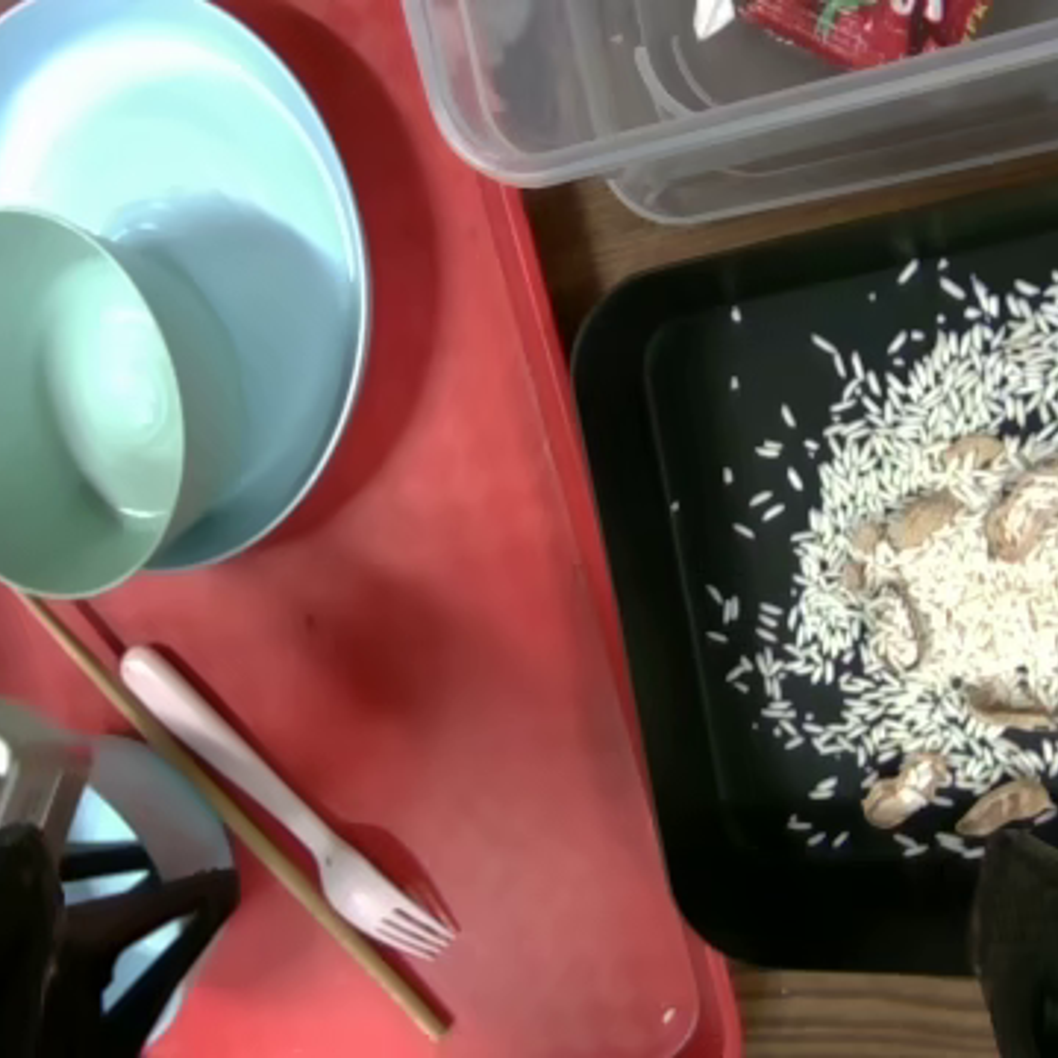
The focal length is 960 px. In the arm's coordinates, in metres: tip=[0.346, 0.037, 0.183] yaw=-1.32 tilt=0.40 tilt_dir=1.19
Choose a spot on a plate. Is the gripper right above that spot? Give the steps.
Plate: pixel (121, 116)
Going straight down, the gripper lands at: (732, 524)
Gap right in the image ~ -0.198 m
Gap up in the image ~ 0.121 m
Image right, in the arm's axes = (cos(yaw), sin(yaw)) = (cos(-1.32), sin(-1.32)) = (0.248, -0.969)
Image up, in the arm's axes = (-sin(yaw), cos(yaw)) = (0.969, 0.248)
Move = gap right * image right + gap up * image up = -0.198 * (0.248, -0.969) + 0.121 * (0.969, 0.248) = (0.068, 0.222) m
Target = tip + move = (0.346, 0.037) + (0.068, 0.222) = (0.414, 0.259) m
Distance to move = sqrt(0.068**2 + 0.222**2) = 0.232 m
Lined up (within 0.02 m)? 0.232 >= 0.02, so no
